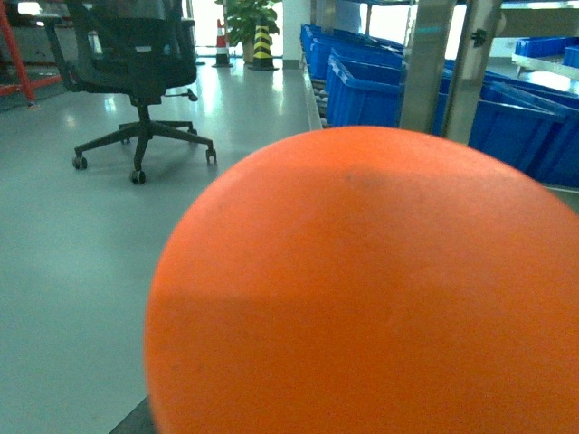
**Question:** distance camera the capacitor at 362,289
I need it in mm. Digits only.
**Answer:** 63

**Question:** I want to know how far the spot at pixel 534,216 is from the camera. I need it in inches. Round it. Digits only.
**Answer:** 3

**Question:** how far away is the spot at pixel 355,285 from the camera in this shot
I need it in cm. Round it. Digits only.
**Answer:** 6

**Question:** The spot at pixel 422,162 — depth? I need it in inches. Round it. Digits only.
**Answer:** 3

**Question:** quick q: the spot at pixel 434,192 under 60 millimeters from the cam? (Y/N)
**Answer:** N

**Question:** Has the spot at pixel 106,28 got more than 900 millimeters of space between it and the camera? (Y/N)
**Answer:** Y

